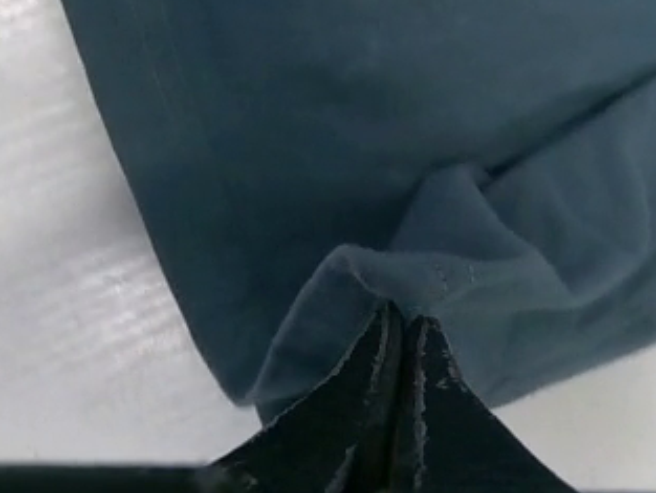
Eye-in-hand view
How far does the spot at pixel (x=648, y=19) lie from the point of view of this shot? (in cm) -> Roughly 22 cm from the viewpoint.
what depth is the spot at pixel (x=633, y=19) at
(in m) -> Roughly 0.22 m.
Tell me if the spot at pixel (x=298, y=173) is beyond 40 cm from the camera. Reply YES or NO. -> NO
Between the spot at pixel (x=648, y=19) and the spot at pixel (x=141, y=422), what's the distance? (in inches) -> Just about 7 in.
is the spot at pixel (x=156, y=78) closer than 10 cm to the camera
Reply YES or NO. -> NO
